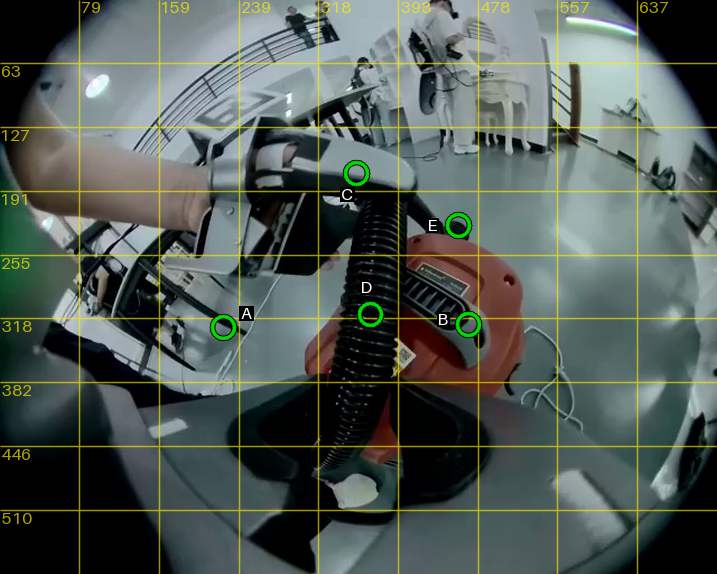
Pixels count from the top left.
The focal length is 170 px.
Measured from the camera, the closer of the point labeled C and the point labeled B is the point labeled C.
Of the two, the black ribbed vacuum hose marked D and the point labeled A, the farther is the point labeled A.
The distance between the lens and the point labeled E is 26.0 centimeters.
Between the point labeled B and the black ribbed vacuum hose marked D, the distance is 7.9 centimeters.
